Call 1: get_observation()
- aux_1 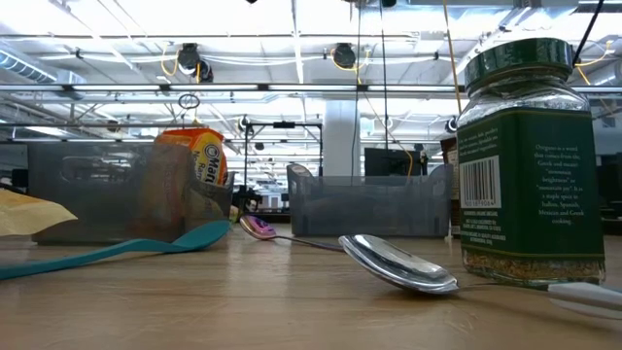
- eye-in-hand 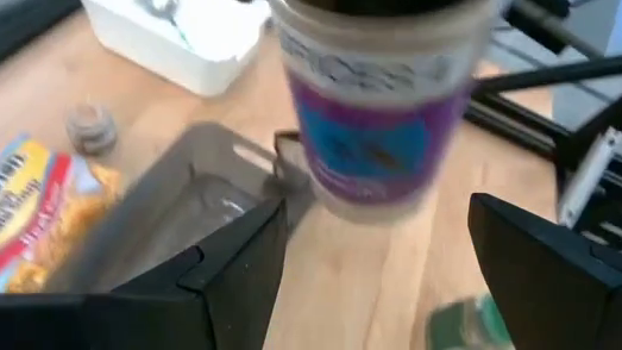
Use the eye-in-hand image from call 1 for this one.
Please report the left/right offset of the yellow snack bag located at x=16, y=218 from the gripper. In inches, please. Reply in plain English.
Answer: It comes to 10.8 inches left.
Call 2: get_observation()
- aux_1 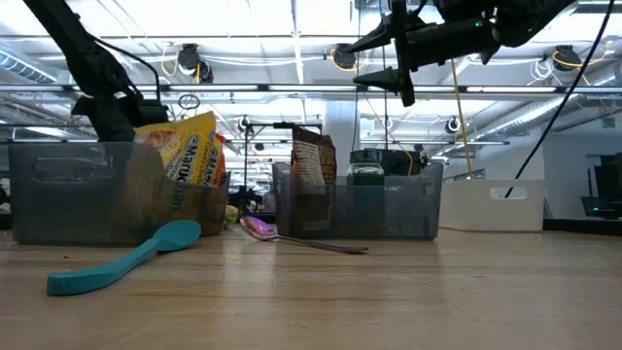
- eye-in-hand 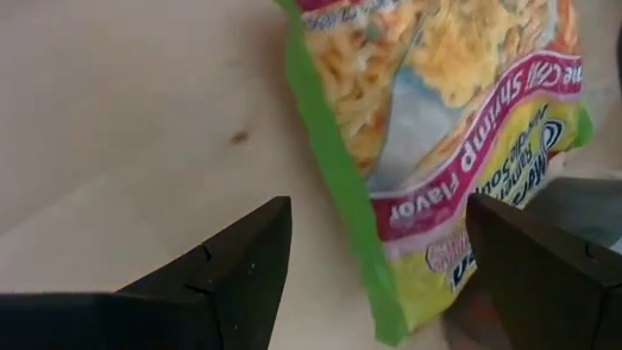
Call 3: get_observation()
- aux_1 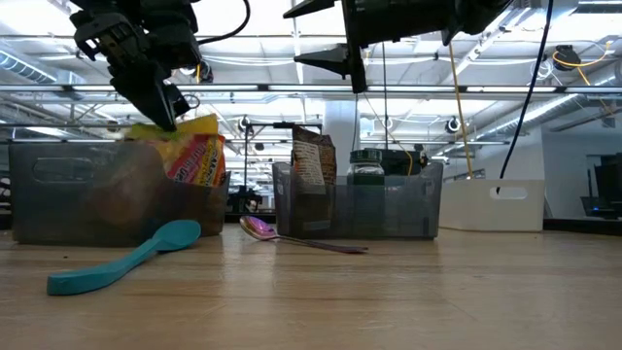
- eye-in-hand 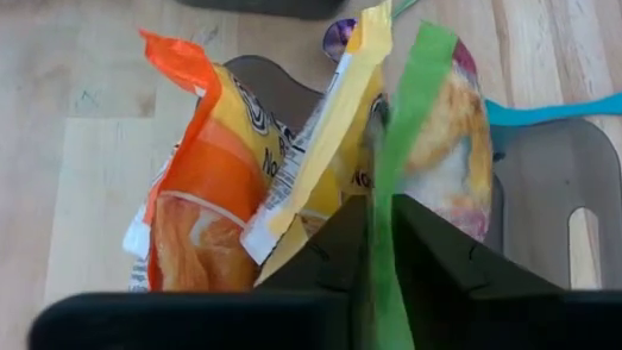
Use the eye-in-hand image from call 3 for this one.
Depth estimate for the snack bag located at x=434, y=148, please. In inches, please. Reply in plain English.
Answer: I'd estimate 4.5 inches.
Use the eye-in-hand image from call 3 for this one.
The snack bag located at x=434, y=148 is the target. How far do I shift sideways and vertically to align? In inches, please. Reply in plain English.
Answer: You'd go 0.7 inches right and 0.6 inches up.
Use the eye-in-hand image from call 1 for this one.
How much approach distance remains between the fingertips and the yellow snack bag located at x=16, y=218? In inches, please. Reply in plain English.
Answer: About 6.8 inches.
